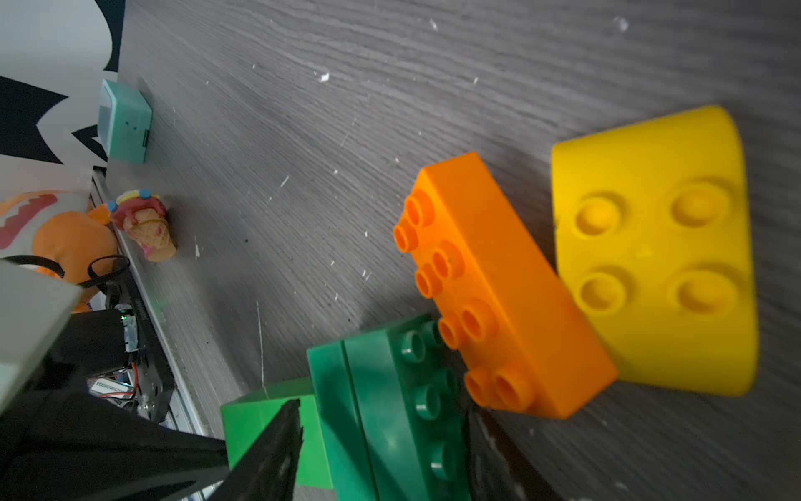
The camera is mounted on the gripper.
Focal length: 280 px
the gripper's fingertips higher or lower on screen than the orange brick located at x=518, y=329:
lower
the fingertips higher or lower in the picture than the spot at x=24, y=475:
higher
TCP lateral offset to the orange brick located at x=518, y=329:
right 30 millimetres
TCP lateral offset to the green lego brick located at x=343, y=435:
left 16 millimetres
